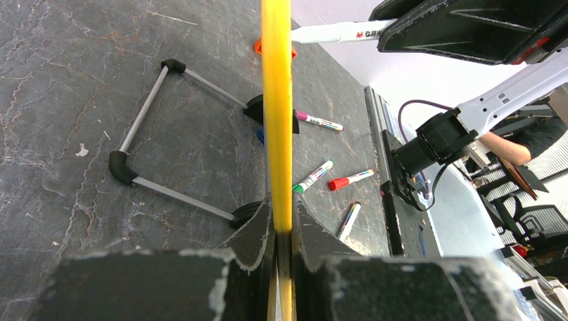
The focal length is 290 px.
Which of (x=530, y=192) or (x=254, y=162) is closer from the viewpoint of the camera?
(x=254, y=162)

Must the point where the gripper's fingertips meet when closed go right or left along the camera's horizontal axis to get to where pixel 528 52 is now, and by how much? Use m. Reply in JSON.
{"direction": "right", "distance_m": 0.140}

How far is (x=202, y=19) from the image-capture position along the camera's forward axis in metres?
0.396

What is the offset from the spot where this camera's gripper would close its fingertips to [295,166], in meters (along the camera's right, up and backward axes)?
(0.010, 0.012, -0.204)

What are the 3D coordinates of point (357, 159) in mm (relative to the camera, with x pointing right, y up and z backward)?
(115, 4, -487)

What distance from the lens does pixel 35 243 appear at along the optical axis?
0.152 metres

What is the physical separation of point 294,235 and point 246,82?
1.061ft

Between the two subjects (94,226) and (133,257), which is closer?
(133,257)

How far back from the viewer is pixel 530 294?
670 millimetres

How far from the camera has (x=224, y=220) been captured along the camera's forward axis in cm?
24.2

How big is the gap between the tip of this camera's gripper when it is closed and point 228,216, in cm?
10.8

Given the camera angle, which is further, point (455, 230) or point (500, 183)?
point (500, 183)

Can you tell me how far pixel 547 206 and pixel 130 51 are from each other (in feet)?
14.761

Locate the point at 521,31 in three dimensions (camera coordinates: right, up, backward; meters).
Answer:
(0.127, 0.071, -0.158)

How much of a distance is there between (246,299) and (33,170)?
0.193 metres

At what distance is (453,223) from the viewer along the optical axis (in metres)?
0.645

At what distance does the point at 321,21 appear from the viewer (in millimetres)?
702

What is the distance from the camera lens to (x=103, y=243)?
0.172 meters

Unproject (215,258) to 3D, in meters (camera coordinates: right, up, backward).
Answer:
(-0.009, -0.011, -0.034)

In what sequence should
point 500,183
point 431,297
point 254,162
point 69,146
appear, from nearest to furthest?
point 431,297
point 69,146
point 254,162
point 500,183

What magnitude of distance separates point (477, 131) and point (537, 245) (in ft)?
13.084

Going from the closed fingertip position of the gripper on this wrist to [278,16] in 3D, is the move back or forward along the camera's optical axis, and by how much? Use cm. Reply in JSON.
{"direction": "back", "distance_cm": 9.5}

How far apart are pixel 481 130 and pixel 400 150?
14.5 centimetres

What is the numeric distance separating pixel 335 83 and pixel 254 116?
34.1cm

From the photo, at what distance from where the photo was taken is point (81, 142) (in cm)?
19.6

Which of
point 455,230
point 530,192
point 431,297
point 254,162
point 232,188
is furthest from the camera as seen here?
point 530,192

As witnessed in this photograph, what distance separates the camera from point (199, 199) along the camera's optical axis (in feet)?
0.773
